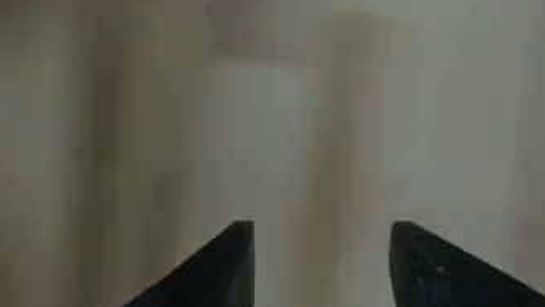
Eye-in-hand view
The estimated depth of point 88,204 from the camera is 22.9 cm.
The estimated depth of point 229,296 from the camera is 7.5 cm.
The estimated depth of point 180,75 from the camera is 22.6 cm.
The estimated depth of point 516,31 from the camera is 22.0 cm.
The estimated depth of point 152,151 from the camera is 22.7 cm.
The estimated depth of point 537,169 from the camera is 22.0 cm.
